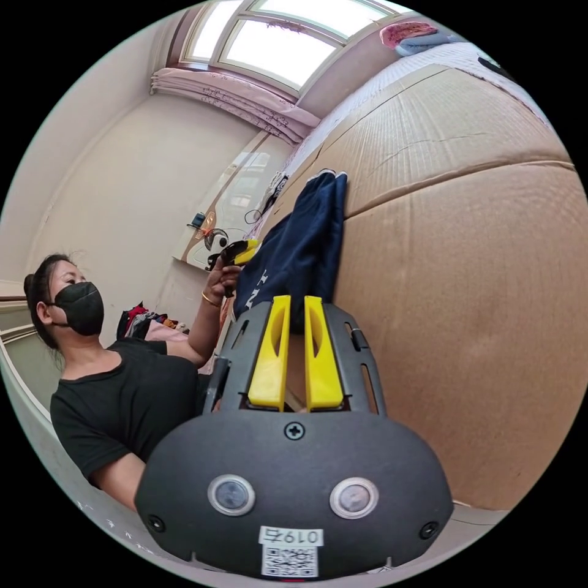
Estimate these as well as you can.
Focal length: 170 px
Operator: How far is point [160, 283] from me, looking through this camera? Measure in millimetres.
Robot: 1509 mm.
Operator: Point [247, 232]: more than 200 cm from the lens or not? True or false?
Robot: False.
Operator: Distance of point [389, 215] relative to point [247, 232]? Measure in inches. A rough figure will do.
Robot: 66 in.
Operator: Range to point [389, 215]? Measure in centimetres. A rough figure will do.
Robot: 18 cm.
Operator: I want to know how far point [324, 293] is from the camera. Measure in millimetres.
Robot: 219 mm.
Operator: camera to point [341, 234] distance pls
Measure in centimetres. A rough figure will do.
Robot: 25 cm.
